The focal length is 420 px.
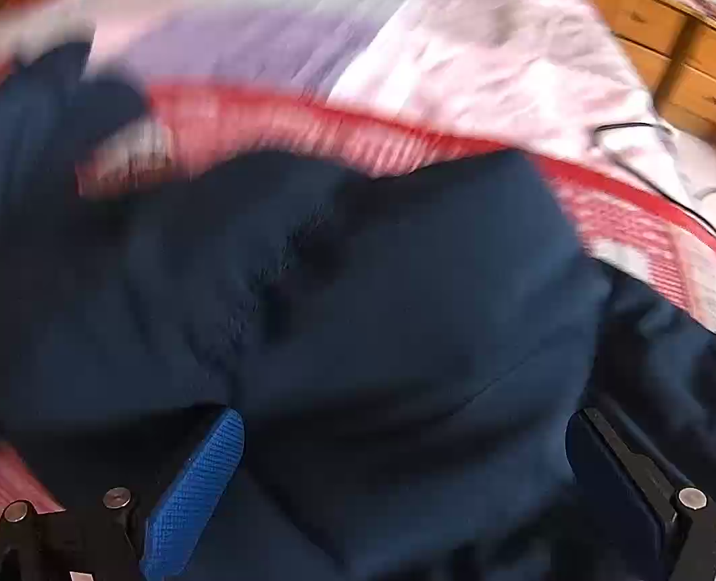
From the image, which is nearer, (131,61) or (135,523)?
(135,523)

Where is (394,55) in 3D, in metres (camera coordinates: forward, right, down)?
(0.373, 0.031, -0.239)

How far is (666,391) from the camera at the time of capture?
0.149 meters

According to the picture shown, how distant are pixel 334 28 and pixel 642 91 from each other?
0.397 meters

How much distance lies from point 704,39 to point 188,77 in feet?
5.411

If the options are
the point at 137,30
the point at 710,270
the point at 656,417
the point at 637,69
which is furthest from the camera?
the point at 637,69

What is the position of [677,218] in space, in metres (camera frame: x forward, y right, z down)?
(0.242, 0.239, -0.056)

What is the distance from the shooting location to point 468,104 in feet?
1.068

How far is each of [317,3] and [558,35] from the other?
34.9 cm

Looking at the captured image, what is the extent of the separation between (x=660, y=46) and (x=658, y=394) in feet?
5.130

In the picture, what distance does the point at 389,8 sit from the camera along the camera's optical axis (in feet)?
1.515

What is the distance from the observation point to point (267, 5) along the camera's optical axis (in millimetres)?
467

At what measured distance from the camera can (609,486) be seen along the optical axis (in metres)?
0.076

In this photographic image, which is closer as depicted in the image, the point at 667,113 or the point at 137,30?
the point at 137,30

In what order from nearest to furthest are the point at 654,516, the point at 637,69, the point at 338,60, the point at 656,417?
the point at 654,516 → the point at 656,417 → the point at 338,60 → the point at 637,69

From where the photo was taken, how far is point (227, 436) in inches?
4.29

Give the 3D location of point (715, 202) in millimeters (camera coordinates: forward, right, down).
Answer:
(1029, 1237, -319)

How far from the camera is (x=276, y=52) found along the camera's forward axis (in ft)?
1.207

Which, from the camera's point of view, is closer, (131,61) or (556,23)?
(131,61)

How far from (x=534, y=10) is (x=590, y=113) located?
352mm

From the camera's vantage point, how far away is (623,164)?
0.967ft

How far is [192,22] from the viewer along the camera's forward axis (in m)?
0.439

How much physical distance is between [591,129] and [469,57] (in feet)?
0.503
